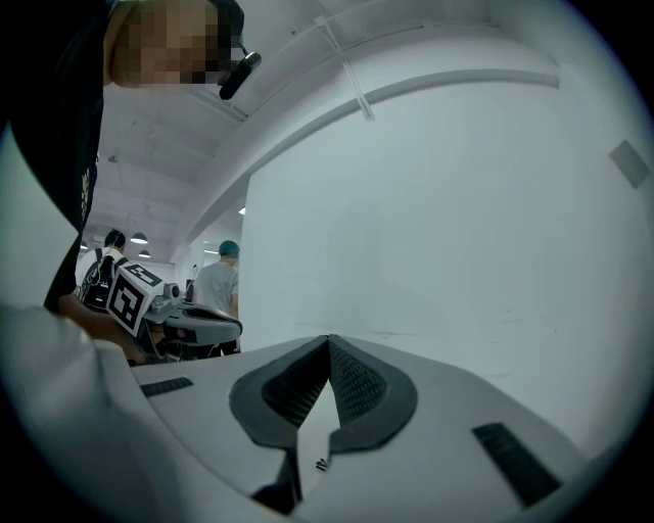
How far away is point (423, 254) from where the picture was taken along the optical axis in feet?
1.433

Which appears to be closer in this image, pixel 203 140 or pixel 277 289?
pixel 277 289

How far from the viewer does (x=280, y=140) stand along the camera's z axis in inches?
34.06

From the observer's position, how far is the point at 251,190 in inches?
42.40

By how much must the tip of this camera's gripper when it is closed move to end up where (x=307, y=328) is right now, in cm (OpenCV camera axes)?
(-8.8, 25.1, 53.4)

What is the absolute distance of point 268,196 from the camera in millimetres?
926

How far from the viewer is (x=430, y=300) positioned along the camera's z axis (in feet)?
1.339

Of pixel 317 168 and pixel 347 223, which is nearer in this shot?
pixel 347 223

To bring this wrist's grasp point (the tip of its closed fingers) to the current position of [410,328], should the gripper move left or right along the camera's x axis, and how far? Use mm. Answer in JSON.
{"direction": "right", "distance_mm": 261}

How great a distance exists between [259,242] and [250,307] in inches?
16.38

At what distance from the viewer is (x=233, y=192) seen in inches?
53.50

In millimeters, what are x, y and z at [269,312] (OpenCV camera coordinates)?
(-324, 289, 786)

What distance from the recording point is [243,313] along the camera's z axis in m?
0.936

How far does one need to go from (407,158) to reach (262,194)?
904mm

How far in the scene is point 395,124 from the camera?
0.521 meters

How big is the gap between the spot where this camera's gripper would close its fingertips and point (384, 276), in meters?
0.434

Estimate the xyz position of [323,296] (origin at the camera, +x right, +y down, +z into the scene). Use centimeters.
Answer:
(-2.2, 15.3, 61.5)

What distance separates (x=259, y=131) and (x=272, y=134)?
38.6 centimetres

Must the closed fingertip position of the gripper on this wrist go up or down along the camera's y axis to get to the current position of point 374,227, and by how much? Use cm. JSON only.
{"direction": "up", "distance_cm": 16.8}

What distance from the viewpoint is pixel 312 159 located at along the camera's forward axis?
0.755 m

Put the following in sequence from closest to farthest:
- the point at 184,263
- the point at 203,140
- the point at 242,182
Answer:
the point at 242,182 → the point at 203,140 → the point at 184,263

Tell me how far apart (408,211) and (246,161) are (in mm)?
1420

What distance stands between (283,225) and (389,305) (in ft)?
2.115

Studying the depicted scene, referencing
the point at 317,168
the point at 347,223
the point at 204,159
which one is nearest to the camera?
the point at 347,223

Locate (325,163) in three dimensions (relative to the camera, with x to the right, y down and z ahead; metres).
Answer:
(-0.017, -0.476, 0.699)

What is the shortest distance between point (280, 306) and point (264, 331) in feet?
0.717
